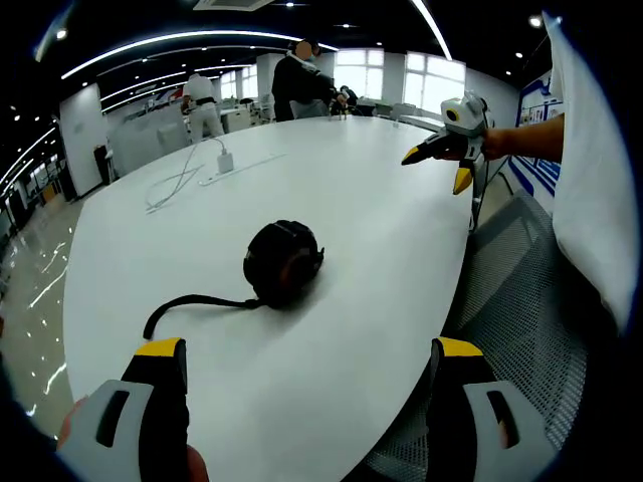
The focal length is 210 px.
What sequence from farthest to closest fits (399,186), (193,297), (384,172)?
(384,172) → (399,186) → (193,297)

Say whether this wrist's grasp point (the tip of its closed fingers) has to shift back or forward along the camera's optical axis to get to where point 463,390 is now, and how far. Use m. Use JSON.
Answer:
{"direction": "back", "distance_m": 0.060}

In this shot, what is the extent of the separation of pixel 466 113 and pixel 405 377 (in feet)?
1.27

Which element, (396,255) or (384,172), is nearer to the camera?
(396,255)

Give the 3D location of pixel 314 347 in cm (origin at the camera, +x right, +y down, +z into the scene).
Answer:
(-0.1, 10.7, 20.1)

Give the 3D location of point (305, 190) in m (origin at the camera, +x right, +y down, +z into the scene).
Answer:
(-0.023, -0.120, 0.458)

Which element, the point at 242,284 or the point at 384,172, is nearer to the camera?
the point at 242,284

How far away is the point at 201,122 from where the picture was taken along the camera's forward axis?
2.06 metres

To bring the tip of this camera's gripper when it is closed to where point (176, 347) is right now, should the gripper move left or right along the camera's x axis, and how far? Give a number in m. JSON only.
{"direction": "left", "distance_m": 0.071}

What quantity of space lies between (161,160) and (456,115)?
1.10m

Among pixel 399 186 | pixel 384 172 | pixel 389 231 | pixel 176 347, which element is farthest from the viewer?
pixel 384 172

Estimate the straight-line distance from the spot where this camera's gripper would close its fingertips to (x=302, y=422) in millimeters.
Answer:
106

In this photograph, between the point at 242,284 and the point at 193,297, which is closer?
the point at 193,297

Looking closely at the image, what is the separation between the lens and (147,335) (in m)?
0.18

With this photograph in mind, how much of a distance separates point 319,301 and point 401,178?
17.84 inches

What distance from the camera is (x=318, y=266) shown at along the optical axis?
0.27 metres

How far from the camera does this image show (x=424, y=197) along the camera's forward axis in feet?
1.51

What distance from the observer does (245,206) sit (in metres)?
0.41

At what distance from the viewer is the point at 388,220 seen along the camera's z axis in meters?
0.38

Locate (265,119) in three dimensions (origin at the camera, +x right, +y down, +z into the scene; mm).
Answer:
(-1175, -2905, 4242)

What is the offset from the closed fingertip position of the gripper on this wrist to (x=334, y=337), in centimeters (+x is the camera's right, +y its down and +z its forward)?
(1.5, 4.1, 9.5)

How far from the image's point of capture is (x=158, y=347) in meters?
0.07

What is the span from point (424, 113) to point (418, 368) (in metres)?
5.72

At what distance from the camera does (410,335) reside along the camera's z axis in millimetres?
209

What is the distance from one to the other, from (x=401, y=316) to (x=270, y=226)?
0.596ft

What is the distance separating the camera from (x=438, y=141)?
308 millimetres

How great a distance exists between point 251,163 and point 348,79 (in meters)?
6.01
